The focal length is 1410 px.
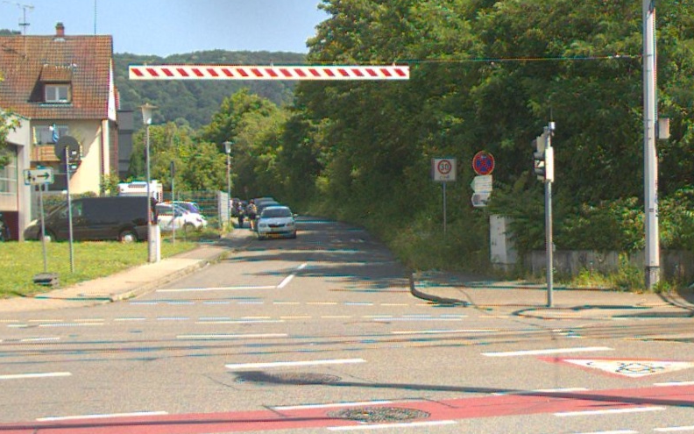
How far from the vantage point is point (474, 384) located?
13.5 metres

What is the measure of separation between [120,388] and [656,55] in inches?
753

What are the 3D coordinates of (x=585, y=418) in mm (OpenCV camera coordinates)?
(1945, 1570, 11412)

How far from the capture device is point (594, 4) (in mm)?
31809

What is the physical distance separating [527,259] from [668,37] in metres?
5.74

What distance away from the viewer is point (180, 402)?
1235cm

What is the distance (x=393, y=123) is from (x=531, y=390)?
41241 millimetres

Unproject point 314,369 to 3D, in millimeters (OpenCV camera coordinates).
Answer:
(-330, 1511, 14841)

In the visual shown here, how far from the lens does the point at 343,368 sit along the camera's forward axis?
1484 centimetres

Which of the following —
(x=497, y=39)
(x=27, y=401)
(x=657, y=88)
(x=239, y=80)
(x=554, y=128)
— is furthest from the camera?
(x=497, y=39)

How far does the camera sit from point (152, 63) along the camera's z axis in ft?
91.2

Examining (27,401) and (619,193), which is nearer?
(27,401)

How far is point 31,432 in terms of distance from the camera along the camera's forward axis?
35.2 ft

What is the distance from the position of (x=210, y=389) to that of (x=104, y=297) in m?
16.7

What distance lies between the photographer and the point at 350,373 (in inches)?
564

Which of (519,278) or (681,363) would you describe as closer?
(681,363)

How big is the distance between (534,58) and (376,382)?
2271cm

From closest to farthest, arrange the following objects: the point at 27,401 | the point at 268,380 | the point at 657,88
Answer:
the point at 27,401
the point at 268,380
the point at 657,88

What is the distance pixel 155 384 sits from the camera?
1380 cm

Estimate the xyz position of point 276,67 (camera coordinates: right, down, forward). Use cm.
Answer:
(-135, -276, 2783)

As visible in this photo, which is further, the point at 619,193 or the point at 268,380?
the point at 619,193

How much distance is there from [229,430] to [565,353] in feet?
19.9

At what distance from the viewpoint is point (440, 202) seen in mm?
46045
